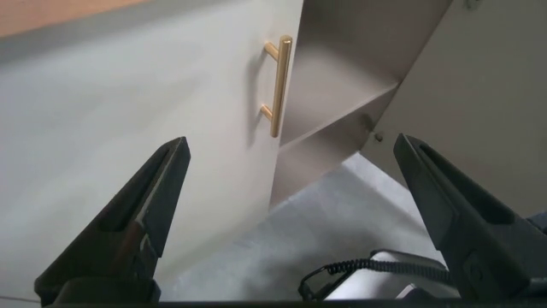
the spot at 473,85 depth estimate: 55.0cm
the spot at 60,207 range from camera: 23.9cm
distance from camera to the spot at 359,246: 86.4cm
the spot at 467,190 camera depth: 9.4cm
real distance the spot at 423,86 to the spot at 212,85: 55.4cm
